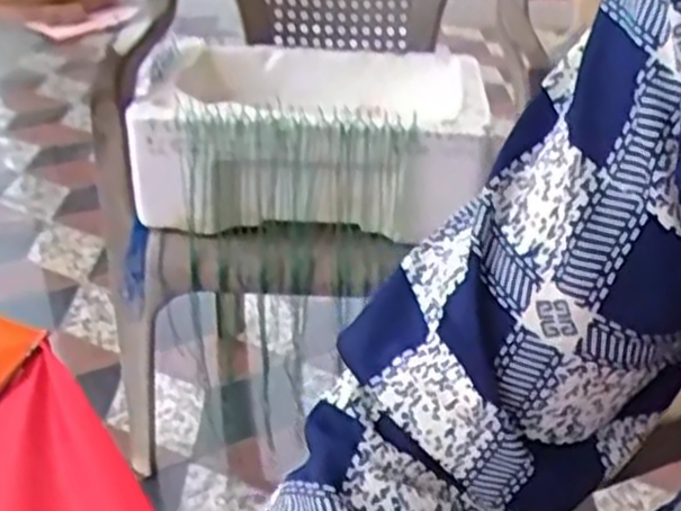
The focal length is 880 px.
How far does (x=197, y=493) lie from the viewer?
107.9 centimetres

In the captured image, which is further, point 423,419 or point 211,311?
point 211,311

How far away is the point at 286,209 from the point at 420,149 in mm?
163

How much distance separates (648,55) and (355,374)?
0.133 metres

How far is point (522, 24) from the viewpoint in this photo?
102.7cm

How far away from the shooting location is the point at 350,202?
0.928m

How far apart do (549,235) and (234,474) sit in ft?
3.157

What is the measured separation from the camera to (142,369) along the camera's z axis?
1026mm

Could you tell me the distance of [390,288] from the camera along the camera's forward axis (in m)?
0.300

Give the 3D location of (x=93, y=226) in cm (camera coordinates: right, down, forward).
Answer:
(-49.8, -5.8, 179.5)

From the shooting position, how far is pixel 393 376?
280 millimetres

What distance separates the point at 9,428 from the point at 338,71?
2.746 feet

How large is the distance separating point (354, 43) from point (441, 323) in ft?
3.162

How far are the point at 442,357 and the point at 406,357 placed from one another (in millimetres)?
12

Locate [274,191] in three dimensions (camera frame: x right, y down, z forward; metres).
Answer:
(-0.070, -0.067, 0.935)

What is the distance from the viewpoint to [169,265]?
37.26 inches

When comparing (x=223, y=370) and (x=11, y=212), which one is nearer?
(x=223, y=370)

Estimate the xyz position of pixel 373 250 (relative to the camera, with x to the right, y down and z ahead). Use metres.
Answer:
(0.035, -0.005, 0.941)

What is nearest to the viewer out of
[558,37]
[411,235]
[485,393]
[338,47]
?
[485,393]

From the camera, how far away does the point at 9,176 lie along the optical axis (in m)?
2.099

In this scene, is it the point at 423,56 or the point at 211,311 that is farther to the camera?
the point at 211,311

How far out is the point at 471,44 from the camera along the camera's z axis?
275.8 cm

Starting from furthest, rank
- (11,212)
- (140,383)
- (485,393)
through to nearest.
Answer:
1. (11,212)
2. (140,383)
3. (485,393)
